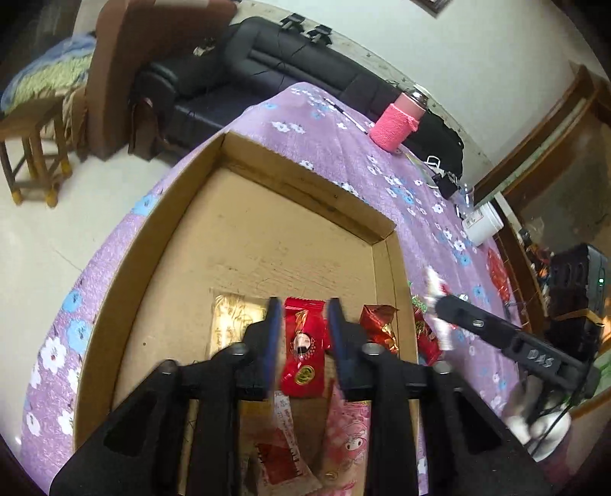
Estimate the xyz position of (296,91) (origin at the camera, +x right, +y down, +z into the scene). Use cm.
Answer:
(-1.4, -35.6, 44.7)

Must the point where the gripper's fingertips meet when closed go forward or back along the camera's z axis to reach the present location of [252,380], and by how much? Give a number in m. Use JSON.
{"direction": "back", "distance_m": 0.064}

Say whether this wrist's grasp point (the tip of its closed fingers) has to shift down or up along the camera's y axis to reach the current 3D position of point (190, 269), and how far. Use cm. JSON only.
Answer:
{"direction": "up", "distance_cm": 2.2}

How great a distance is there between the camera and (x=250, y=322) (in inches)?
5.13

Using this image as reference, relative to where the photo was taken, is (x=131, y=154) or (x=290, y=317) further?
(x=131, y=154)

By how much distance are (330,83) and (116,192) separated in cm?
134.2

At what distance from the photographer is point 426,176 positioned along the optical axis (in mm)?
571

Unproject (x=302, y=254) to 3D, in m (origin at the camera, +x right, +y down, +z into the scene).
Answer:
(0.000, 0.004, 0.203)

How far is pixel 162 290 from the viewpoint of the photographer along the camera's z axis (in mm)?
125

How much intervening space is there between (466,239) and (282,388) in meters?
0.59

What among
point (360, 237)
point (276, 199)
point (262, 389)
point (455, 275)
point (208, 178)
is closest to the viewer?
point (262, 389)

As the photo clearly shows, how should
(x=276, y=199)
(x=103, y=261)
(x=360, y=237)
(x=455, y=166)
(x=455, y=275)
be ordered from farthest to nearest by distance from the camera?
(x=455, y=166)
(x=455, y=275)
(x=360, y=237)
(x=276, y=199)
(x=103, y=261)

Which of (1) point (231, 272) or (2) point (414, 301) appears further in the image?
(2) point (414, 301)

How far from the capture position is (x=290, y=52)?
1.02m

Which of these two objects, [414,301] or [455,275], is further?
[455,275]

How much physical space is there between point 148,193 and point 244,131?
0.15 metres

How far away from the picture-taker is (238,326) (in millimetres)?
125

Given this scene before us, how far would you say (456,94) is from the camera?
1164mm

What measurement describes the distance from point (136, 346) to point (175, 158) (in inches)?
54.88

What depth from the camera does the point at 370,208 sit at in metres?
0.23

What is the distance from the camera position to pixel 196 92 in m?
0.89

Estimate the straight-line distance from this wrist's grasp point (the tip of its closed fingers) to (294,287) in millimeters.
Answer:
51

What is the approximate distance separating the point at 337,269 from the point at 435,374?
0.16m

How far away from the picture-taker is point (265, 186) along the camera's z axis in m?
0.22

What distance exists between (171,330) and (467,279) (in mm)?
483

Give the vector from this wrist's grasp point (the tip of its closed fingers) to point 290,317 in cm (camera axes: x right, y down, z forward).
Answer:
(-0.8, 0.9, 1.7)

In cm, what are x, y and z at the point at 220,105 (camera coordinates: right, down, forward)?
(-39.9, -70.3, 95.2)
